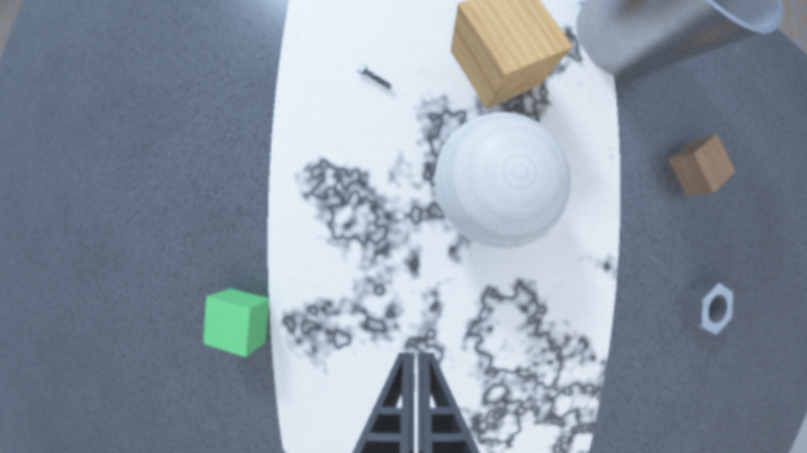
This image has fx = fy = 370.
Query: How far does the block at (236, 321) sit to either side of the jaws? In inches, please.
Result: left by 4 inches
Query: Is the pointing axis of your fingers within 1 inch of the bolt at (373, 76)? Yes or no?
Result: no
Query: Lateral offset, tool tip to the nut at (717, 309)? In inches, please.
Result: right by 9 inches
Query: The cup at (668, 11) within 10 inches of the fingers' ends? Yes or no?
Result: yes
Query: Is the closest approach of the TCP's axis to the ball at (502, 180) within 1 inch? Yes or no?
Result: no
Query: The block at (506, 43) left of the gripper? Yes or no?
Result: no
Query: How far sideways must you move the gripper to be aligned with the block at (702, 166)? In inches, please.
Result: right by 7 inches
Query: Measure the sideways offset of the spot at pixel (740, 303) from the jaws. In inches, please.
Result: right by 10 inches
